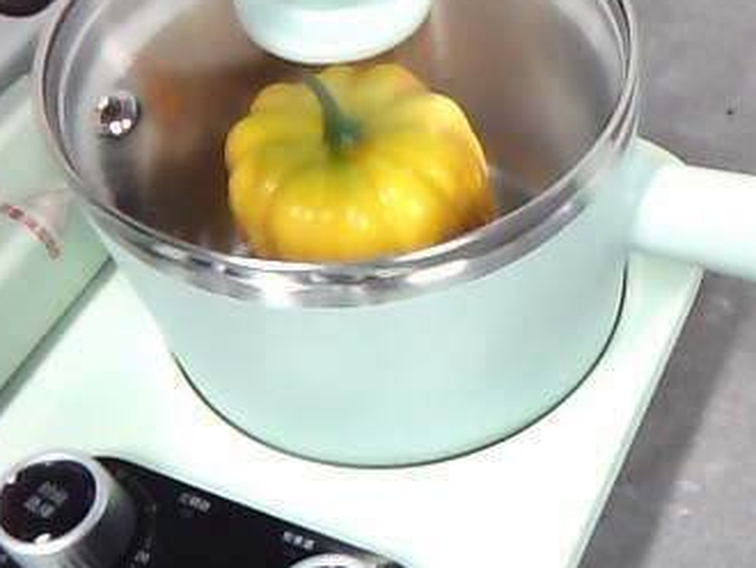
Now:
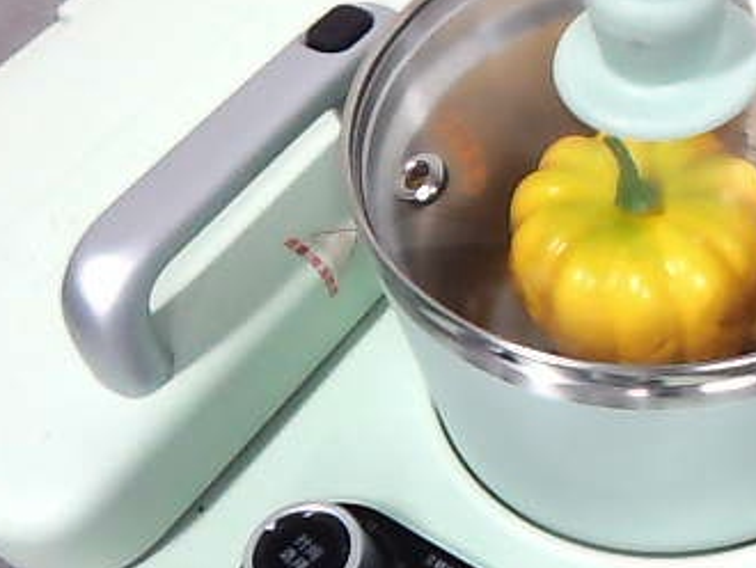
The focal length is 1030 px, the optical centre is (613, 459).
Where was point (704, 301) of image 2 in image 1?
[420, 225]
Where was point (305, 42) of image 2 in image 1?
out of view
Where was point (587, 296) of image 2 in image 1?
[308, 227]
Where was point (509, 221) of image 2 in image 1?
[225, 165]
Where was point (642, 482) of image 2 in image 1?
[374, 386]
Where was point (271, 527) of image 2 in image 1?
[12, 481]
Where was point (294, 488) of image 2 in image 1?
[35, 447]
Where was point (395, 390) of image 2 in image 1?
[132, 346]
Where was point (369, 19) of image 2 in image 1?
out of view
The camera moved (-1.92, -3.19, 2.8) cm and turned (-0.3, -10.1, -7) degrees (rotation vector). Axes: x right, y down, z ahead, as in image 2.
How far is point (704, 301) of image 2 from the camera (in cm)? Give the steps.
Match in image 1: (420, 225)
Lens distortion: small
Corrected for the turn = (420, 225) rotated by (0.3, 10.1, 7) degrees = (633, 212)
Shift in y = 212 − 301 = -89 px
Pixels from centre = 212 − 459 = -247 px
Depth = (focal length × move down − pixels from centre × move ahead) / shift = (1030 × (-3.19) − (-247) × 2.8) / (-89) = (-3285.7 − (-691.6)) / (-89) = -2594.1 / (-89) = 29.1 cm
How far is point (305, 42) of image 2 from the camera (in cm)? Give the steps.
Match in image 1: out of view, so can't triangulate
Depth by eye ≈ 30.6 cm
